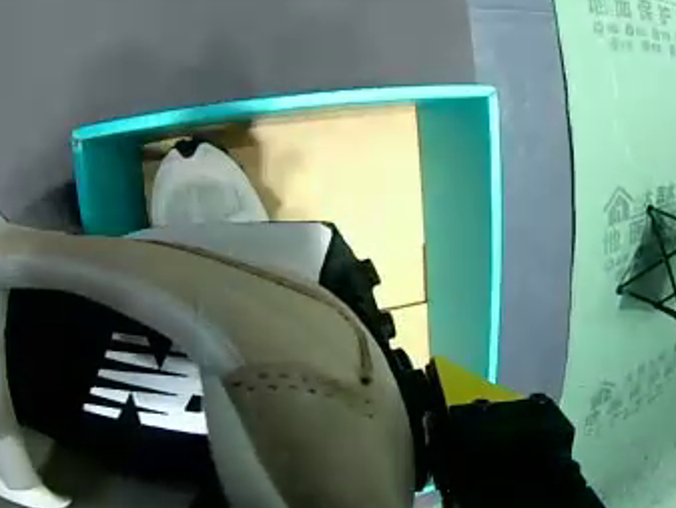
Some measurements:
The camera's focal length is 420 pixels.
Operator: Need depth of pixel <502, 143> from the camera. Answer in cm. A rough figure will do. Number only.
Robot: 129
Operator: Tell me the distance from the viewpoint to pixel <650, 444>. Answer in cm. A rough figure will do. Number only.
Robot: 204
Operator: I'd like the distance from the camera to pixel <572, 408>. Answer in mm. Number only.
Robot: 1701
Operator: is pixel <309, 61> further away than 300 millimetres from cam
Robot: yes
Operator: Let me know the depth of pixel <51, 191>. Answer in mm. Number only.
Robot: 362
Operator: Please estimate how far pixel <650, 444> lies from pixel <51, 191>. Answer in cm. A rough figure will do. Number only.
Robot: 315
